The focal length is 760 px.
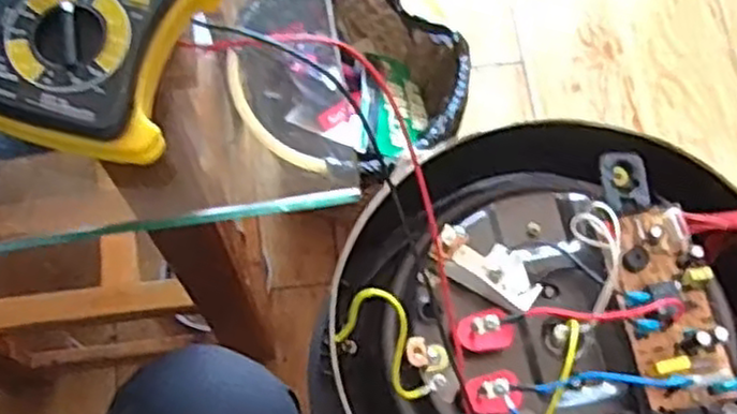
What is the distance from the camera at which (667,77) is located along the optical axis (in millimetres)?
1156

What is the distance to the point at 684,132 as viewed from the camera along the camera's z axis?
1.12 meters

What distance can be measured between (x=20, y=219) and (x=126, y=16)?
766mm

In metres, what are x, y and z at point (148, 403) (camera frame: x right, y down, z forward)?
(-0.135, 0.121, 0.450)

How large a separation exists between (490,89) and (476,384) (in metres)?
0.78

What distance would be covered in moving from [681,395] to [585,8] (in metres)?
0.92

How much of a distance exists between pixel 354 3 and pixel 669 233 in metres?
0.62

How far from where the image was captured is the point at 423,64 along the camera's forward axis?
3.111 ft

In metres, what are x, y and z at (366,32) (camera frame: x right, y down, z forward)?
(-0.006, -0.215, 1.003)

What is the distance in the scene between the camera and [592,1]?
1223 millimetres

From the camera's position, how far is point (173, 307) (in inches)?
33.49

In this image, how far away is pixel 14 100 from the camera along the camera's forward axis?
0.983 feet

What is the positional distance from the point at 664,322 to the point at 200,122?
61.1 cm

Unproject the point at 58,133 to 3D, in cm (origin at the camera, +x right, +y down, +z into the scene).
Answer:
(-12.2, -2.8, 30.0)

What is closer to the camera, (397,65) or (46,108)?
(46,108)

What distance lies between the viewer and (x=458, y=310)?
0.45m

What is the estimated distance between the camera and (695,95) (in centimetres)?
114.2

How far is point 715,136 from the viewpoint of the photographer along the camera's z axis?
3.649 ft
